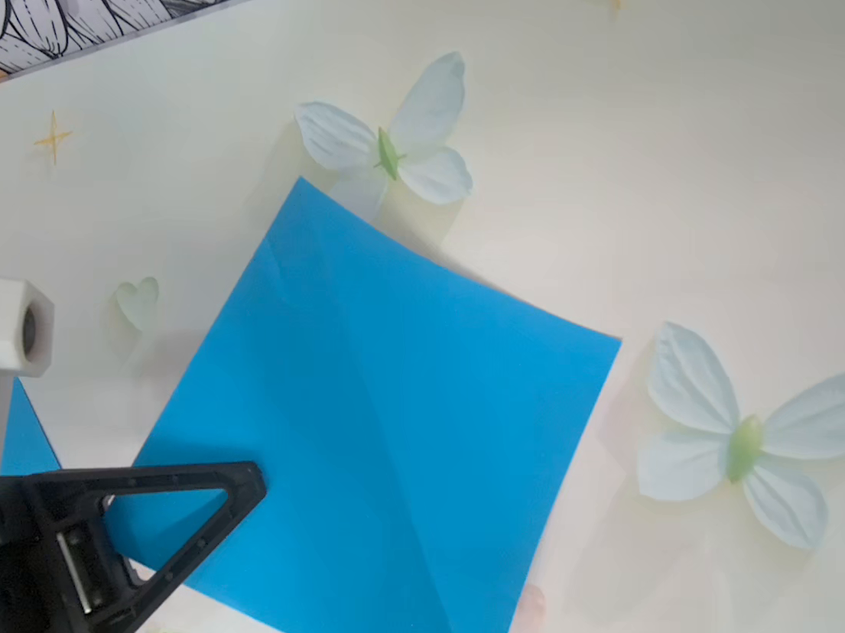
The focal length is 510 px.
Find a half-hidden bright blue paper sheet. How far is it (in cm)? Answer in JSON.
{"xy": [404, 394], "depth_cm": 25.9}
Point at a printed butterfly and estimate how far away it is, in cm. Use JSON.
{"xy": [827, 423], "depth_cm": 25.1}
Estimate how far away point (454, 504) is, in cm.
25.3
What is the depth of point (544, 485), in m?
0.27
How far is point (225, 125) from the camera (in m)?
0.34
